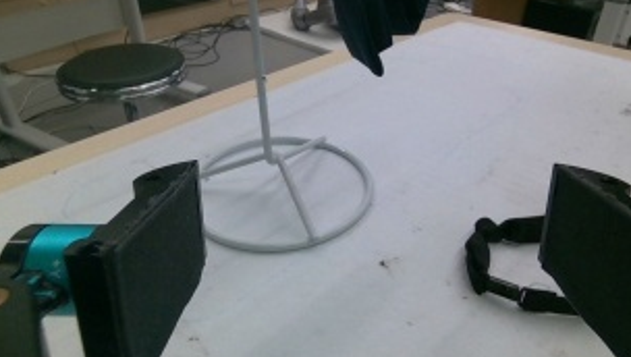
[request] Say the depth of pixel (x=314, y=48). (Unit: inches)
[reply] Pixel (x=314, y=48) sits 92.0 in from the camera.
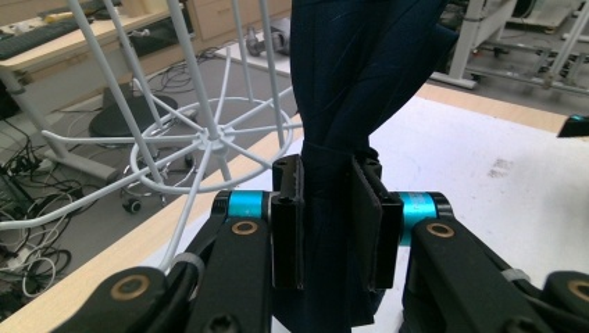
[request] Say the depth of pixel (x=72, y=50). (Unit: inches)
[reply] Pixel (x=72, y=50) sits 41.5 in from the camera.
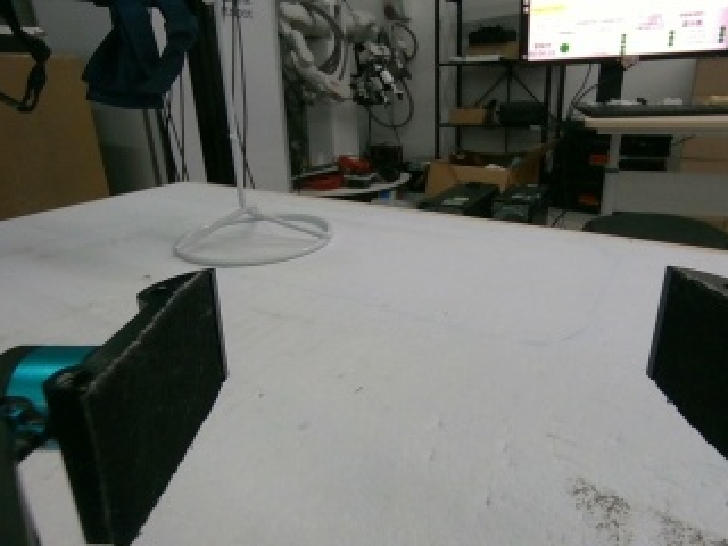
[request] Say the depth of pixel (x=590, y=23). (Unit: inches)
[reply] Pixel (x=590, y=23) sits 57.9 in from the camera.
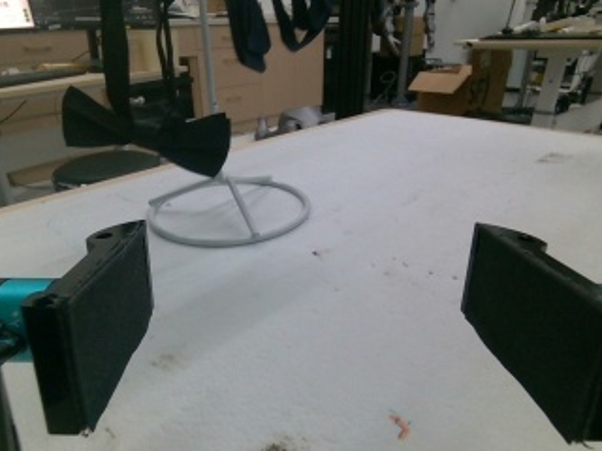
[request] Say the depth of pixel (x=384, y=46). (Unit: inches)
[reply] Pixel (x=384, y=46) sits 137.8 in from the camera.
